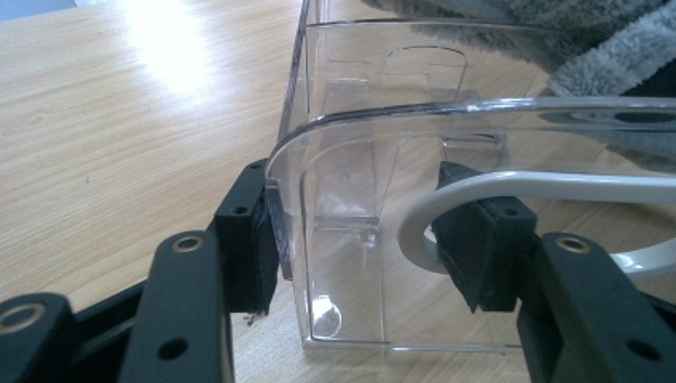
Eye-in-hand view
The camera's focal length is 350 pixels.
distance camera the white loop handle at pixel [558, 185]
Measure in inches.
3.1
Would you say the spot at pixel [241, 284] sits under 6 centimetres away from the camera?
no
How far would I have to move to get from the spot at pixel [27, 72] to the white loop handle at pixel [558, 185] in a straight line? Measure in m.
0.420
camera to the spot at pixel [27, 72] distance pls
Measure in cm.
31.2
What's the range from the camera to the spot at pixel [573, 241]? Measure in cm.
7.3
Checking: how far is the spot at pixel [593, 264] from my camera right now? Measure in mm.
66
